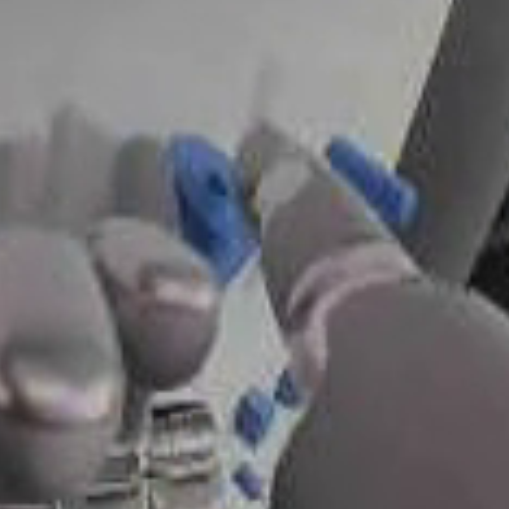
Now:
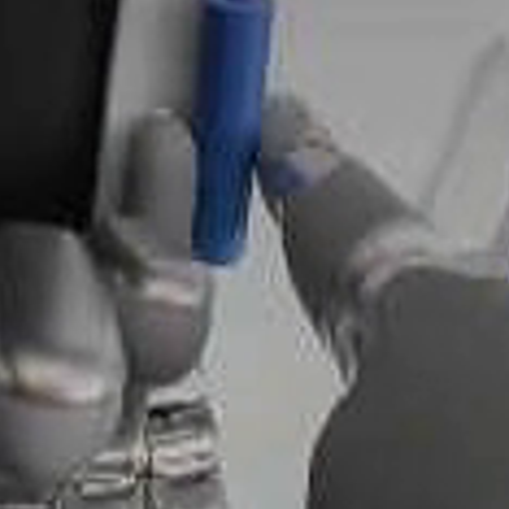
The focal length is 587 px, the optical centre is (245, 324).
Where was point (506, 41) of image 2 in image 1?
out of view
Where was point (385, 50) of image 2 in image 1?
out of view
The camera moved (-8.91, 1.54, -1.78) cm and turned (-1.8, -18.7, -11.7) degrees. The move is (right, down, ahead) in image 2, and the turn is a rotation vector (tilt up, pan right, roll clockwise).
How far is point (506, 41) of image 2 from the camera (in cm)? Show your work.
Match in image 1: out of view, so can't triangulate
Depth by eye ≈ 15.2 cm
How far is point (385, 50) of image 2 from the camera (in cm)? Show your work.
Match in image 1: out of view, so can't triangulate
Depth by eye ≈ 13.6 cm
